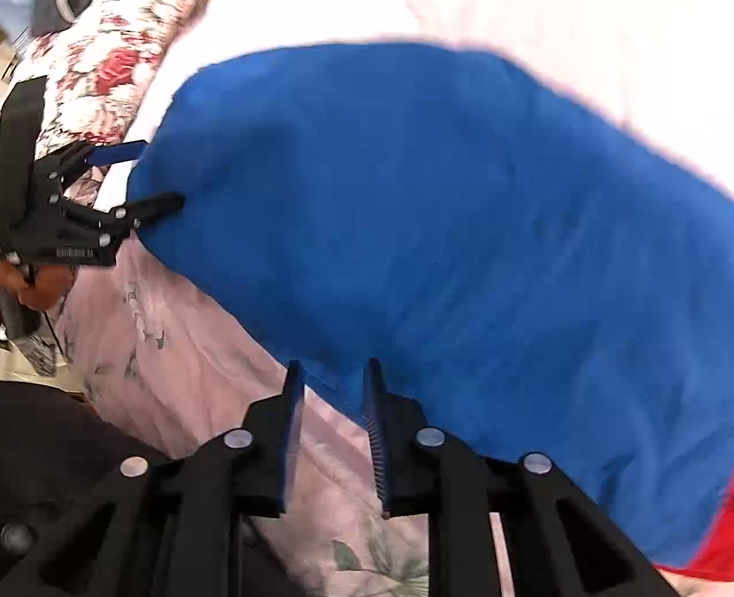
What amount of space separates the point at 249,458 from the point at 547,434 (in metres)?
0.101

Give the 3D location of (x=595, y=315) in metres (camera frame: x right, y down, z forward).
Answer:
(0.084, 0.007, 0.111)

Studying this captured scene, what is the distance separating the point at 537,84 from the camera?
0.419 feet

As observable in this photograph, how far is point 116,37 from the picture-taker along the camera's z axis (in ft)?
0.851

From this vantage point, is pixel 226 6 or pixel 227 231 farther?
pixel 226 6

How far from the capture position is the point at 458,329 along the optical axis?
0.422 ft

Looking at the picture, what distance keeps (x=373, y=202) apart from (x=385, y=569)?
0.158 metres

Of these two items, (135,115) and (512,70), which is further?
(135,115)

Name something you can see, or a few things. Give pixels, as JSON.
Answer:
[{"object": "pink bed sheet", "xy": [542, 11]}]

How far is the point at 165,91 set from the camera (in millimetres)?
299

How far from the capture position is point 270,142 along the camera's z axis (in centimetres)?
16.7

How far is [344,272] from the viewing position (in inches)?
5.82

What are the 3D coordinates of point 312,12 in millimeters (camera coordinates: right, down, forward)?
(-42, -249, 232)

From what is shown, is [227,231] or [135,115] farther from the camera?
[135,115]

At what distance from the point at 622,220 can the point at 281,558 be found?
0.209 meters

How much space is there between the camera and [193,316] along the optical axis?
0.194m

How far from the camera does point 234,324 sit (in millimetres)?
182

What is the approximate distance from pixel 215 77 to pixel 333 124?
11.0 centimetres
